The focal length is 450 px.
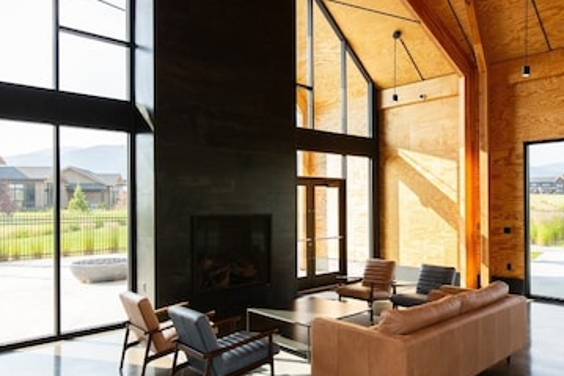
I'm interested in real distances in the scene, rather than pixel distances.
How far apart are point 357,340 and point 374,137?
6.73 metres

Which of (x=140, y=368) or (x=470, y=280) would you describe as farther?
(x=470, y=280)

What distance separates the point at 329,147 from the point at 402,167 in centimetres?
174

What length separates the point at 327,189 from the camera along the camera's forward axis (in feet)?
29.9

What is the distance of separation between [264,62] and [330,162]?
9.51ft

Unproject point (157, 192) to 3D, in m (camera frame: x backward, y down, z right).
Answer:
(-5.86, 0.07, -1.57)

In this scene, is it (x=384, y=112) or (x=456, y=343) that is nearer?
(x=456, y=343)

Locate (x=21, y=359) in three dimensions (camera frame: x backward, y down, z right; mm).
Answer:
(-5065, 1878, -2828)

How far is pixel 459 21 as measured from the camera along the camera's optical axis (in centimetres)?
749

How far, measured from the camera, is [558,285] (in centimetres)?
725

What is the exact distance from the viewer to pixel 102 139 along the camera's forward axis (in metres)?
6.18

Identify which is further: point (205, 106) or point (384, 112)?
point (384, 112)

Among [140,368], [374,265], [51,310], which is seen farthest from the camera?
[374,265]

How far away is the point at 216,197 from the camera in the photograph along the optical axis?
21.2ft

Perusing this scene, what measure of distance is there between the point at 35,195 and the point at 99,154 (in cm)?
93

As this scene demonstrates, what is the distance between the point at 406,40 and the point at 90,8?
543 cm

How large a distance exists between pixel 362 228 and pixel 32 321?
6.27m

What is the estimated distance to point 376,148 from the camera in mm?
9675

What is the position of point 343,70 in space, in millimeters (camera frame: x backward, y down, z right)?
(-9438, -2485, 1324)

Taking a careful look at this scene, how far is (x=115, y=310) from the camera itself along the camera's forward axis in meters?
6.28

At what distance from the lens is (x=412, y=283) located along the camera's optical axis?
8737 mm

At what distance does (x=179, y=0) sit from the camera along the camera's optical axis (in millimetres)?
6196

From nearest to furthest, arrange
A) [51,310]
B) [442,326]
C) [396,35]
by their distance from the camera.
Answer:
[442,326], [51,310], [396,35]
